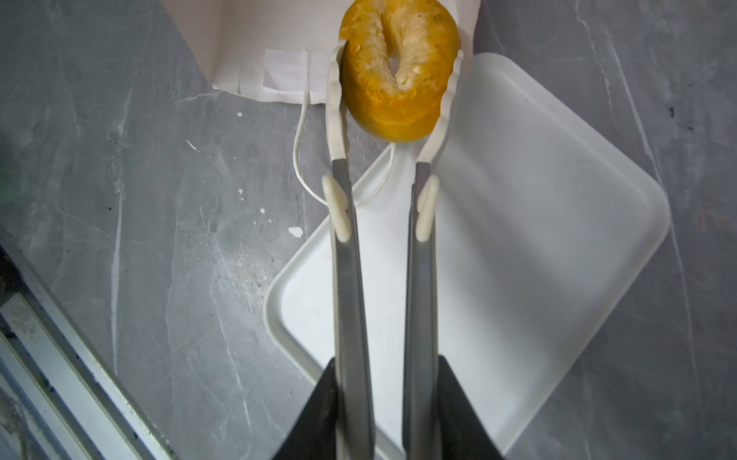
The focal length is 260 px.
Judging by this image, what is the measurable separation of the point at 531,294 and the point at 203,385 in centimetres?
28.9

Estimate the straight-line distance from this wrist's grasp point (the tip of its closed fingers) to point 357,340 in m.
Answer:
0.025

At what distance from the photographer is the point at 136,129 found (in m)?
0.246

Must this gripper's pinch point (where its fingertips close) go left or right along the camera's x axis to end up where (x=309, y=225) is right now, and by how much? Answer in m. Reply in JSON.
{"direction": "left", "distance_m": 0.068}

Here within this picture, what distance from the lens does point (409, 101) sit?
0.140 meters

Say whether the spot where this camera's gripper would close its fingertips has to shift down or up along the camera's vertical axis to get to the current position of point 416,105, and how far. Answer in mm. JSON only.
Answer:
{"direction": "up", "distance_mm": 110}

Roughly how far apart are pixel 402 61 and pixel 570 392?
0.271 metres

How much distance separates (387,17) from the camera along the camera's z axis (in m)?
0.155

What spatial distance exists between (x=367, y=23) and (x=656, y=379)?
33.8cm

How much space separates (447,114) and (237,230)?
0.669 feet

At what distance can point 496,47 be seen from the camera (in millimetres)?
248

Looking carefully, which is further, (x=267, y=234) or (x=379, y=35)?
(x=267, y=234)

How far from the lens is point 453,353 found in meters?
0.217

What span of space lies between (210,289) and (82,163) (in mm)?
169

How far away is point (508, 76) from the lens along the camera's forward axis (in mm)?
239

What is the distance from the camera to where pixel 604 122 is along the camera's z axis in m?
0.239

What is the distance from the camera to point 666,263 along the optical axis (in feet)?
0.738

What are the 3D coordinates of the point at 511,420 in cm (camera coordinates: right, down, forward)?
(10.1, 15.1, 20.9)

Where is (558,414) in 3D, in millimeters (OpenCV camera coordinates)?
(142, 149, 213)

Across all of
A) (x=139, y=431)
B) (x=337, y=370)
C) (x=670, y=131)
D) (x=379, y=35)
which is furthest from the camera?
(x=670, y=131)

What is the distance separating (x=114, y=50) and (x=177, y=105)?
0.285ft

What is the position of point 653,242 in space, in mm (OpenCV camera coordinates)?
(228, 17, 220)

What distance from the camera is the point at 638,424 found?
21.2 centimetres

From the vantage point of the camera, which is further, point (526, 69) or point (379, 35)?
point (526, 69)

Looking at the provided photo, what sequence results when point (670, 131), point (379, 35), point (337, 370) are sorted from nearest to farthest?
point (337, 370)
point (379, 35)
point (670, 131)

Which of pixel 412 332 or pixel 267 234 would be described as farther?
pixel 267 234

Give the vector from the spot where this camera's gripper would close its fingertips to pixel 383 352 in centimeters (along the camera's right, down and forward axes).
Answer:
(-0.1, 5.2, 12.3)
